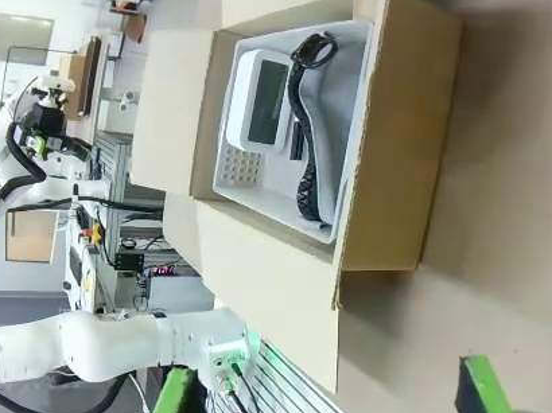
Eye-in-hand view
The depth of the box at column 395, row 131 is 39.5 centimetres.
The spot at pixel column 271, row 244 sits 49.6 centimetres from the camera.
Seen from the camera, of the spot at pixel column 455, row 105 and the spot at pixel column 248, row 214 the further one is the spot at pixel column 248, row 214.
The scene depth at the spot at pixel column 78, row 296 is 273.4 centimetres.
The distance from the camera to the spot at pixel column 439, row 183 is 43.7 centimetres.
